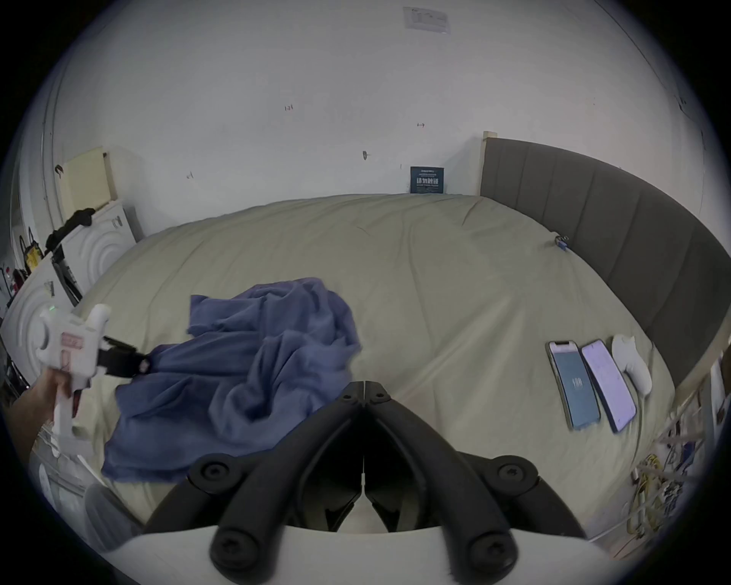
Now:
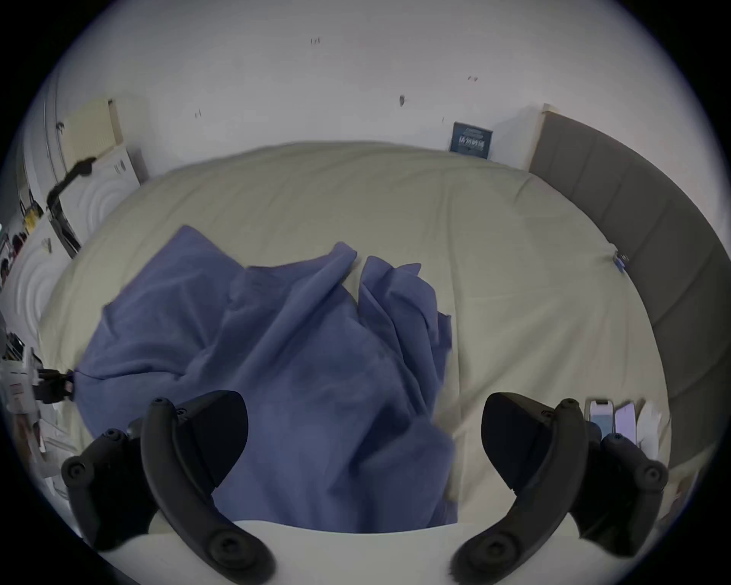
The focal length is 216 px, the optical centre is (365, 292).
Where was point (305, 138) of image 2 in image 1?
[288, 197]
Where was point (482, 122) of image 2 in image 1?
[434, 161]
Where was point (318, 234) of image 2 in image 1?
[316, 268]
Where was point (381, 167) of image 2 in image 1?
[354, 216]
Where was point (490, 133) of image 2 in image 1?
[442, 169]
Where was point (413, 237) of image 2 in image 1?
[384, 261]
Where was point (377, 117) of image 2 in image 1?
[346, 172]
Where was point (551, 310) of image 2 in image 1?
[495, 289]
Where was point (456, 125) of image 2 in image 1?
[412, 168]
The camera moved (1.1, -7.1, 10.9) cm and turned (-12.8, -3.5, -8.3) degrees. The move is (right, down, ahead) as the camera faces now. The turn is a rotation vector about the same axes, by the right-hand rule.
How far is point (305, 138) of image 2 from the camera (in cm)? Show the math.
Same point in image 1: (288, 197)
Lens distortion: too large to triangulate
Depth ~ 75.9 cm
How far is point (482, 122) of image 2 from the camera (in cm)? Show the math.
Same point in image 1: (434, 161)
Lens distortion: too large to triangulate
Depth ~ 62.9 cm
